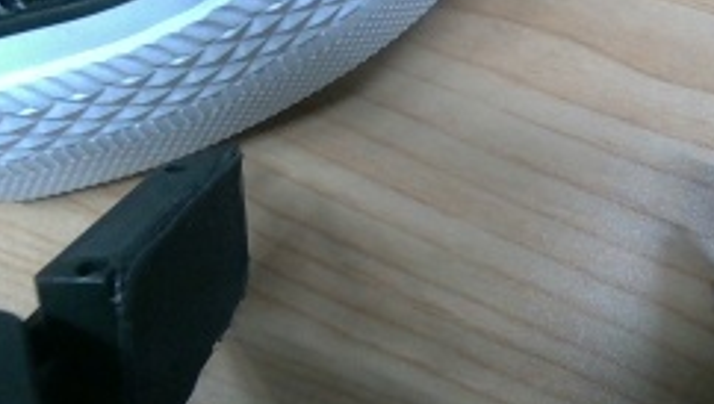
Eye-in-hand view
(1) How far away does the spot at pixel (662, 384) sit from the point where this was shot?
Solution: 9.5 centimeters
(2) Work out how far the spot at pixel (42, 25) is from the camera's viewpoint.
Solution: 8.6 centimeters
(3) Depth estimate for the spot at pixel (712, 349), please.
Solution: 9.6 centimeters
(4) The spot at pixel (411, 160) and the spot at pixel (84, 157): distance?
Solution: 5.2 centimeters
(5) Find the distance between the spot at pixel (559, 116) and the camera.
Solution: 11.5 centimeters
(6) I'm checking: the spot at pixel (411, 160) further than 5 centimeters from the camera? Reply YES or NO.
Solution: YES
